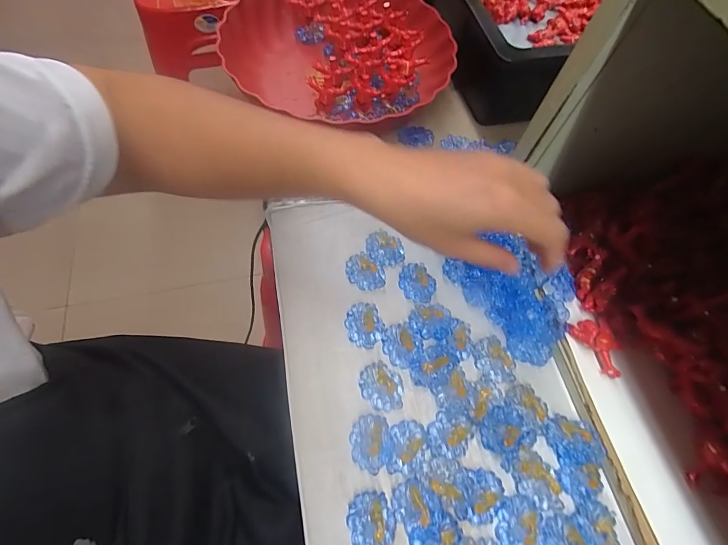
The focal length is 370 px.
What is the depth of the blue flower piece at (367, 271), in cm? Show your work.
Edges: (347, 259), (382, 287)
Physical span ≈ 3.9 cm
Span in the image = √((382 − 347)² + (287 − 259)²) = 45 px
Distance = focal length × physical span ÷ span in the image = 370 × 3.9 ÷ 45 = 32.1 cm
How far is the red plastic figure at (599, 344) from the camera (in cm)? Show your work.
Edges: (573, 323), (618, 377)
Physical span ≈ 5.4 cm
Span in the image = √((618 − 573)² + (377 − 323)²) = 70 px
Distance = focal length × physical span ÷ span in the image = 370 × 5.4 ÷ 70 = 28.5 cm
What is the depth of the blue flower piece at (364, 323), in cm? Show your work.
Edges: (364, 302), (364, 348)
Physical span ≈ 3.8 cm
Span in the image = 348 − 302 = 46 px
Distance = focal length × physical span ÷ span in the image = 370 × 3.8 ÷ 46 = 30.6 cm
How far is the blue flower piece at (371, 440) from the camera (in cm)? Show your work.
Edges: (380, 415), (370, 473)
Physical span ≈ 4.2 cm
Span in the image = √((380 − 370)² + (473 − 415)²) = 59 px
Distance = focal length × physical span ÷ span in the image = 370 × 4.2 ÷ 59 = 26.3 cm
